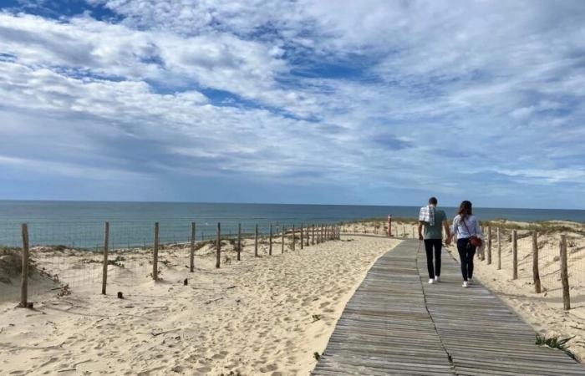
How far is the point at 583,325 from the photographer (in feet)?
24.4

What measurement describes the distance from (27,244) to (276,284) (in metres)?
5.83

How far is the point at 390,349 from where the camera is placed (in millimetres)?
4895

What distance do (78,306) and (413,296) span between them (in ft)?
22.4

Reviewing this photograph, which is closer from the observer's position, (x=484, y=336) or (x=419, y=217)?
(x=484, y=336)

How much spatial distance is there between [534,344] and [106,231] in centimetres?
943

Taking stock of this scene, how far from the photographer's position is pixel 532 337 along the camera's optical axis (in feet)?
17.8

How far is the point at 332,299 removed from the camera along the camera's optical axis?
30.1 ft

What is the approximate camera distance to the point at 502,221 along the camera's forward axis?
4238cm

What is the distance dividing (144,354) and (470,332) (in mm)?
4404

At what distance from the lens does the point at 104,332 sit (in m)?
7.32

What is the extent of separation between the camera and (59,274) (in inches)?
513

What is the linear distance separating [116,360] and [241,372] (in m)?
1.89

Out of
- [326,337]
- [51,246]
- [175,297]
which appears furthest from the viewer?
[51,246]

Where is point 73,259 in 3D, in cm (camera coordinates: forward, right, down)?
(1684, -846, 276)

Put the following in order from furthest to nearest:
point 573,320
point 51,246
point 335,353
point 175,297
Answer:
point 51,246 > point 175,297 > point 573,320 > point 335,353

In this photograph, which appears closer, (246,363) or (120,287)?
(246,363)

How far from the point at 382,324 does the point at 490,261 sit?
13.7 metres

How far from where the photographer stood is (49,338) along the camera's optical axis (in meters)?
7.02

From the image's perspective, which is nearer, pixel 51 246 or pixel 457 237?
pixel 457 237

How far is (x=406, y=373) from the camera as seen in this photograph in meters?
4.20

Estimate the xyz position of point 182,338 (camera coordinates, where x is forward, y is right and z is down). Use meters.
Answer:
(6.85, -1.72, 2.37)

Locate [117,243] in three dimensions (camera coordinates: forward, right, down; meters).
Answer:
(33.84, -13.57, 4.31)
